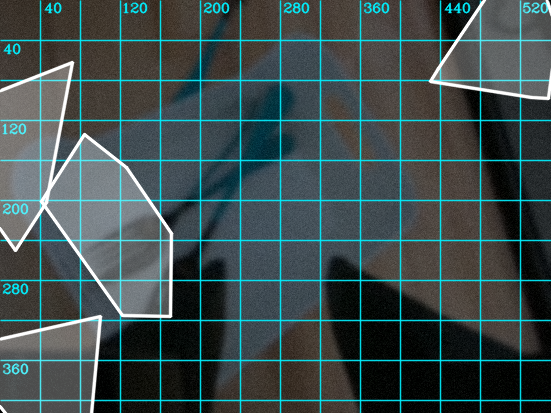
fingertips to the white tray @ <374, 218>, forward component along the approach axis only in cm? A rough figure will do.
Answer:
~14 cm
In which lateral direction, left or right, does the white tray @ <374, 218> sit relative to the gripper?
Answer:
Right
